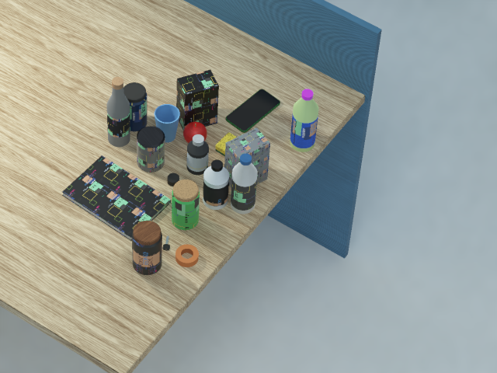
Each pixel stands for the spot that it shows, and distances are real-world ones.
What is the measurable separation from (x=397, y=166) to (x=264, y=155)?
1.210 m

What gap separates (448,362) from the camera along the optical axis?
16.803 feet

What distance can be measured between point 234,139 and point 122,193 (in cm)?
32.9

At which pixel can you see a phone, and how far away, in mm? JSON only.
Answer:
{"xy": [252, 110], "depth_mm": 4688}

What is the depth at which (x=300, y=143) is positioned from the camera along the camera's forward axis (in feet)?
15.050

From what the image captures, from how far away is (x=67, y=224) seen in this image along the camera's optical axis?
14.533ft

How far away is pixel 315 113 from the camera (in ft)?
14.804

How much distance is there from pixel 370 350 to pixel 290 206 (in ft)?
1.712

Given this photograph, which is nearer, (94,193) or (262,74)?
(94,193)

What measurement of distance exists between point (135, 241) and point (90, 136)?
47.7cm

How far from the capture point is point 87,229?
4.423 metres

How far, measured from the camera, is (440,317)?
5.221 meters

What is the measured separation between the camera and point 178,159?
4.580 m

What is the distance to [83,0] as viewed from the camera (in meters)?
4.930

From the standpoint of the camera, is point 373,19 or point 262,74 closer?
point 262,74

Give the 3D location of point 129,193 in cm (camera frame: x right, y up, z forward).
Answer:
(-31.1, -1.7, 448.5)

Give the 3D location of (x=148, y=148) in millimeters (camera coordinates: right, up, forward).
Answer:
(-259, 100, 4465)

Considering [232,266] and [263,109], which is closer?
[263,109]
